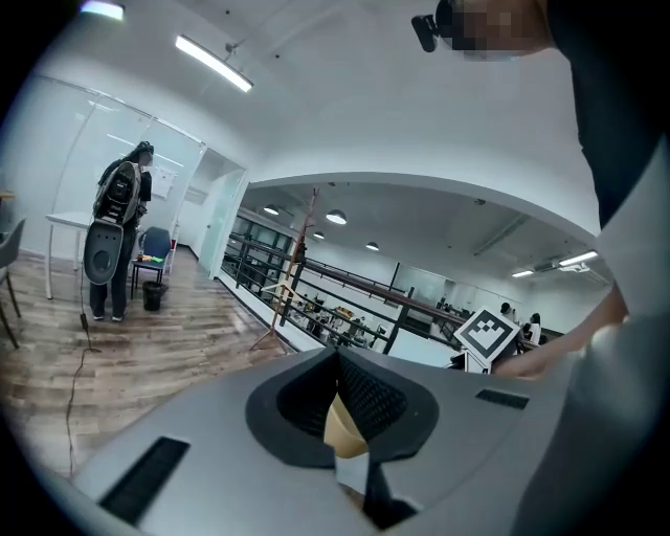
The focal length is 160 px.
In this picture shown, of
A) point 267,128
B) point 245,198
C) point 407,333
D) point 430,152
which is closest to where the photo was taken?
point 407,333

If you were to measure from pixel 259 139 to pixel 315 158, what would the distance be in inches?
67.59

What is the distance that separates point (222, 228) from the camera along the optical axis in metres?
2.687

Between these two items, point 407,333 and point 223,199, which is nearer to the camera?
point 407,333

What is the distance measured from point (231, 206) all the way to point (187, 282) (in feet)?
5.354

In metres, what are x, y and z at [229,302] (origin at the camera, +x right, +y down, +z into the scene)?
(-1.622, 0.497, 2.163)

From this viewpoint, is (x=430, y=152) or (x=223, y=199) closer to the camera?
(x=430, y=152)

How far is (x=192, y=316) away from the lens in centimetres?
140.6

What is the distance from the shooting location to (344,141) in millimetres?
1800

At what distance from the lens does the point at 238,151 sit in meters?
2.344

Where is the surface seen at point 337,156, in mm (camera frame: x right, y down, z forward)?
(37, -1493, 1819)

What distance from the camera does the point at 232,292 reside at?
2.420 m

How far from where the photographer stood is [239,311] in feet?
6.599

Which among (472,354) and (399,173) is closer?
(472,354)

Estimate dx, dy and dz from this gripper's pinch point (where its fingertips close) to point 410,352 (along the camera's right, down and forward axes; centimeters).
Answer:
(40.4, 39.4, 64.3)

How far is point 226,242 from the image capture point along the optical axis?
281.2 cm

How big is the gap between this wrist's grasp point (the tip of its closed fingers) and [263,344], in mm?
1773

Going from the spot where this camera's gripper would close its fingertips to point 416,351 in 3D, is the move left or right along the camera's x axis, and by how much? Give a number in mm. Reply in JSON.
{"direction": "right", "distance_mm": 454}

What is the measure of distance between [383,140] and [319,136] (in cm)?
112.5

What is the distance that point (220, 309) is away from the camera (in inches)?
72.49

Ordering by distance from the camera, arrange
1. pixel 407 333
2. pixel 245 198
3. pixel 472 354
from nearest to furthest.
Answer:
pixel 472 354, pixel 407 333, pixel 245 198

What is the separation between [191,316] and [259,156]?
3166 millimetres

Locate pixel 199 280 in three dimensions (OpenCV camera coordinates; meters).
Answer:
(-2.527, 0.189, 2.427)

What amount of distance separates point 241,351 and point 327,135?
3.007m

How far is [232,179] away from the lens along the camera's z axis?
2875mm

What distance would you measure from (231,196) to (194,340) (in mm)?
2807

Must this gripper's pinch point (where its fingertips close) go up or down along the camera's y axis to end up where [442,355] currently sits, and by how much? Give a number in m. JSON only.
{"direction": "down", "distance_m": 0.477}
